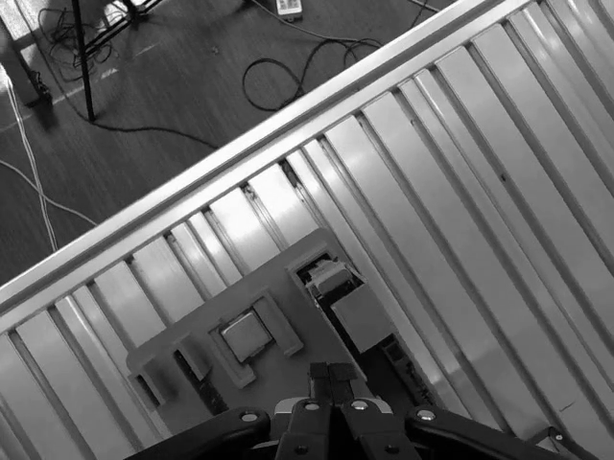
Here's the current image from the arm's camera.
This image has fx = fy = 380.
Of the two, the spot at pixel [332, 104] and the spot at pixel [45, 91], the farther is the spot at pixel [45, 91].
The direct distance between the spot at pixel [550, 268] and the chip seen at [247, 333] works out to 27.3 cm.
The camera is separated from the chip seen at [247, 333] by 31.4 cm.
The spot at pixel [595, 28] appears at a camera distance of 34.5 cm.
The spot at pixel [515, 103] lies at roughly 34.1 cm from the camera.
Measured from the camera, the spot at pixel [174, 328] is 32.3 cm away.
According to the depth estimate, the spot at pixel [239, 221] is 33.5 cm from the camera.
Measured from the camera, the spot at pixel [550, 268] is 33.8 cm away.
